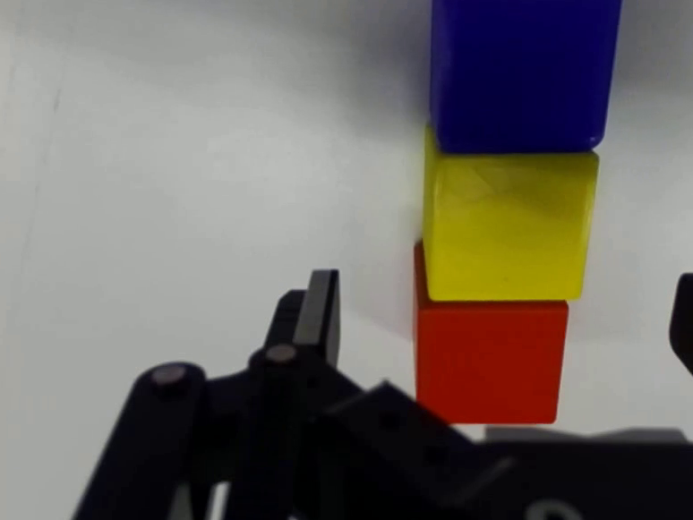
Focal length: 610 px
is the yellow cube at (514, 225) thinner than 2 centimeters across No
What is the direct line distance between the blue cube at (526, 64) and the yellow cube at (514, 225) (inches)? About 1.9 inches
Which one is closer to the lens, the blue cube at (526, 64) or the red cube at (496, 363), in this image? The blue cube
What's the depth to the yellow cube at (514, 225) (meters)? About 0.190 meters
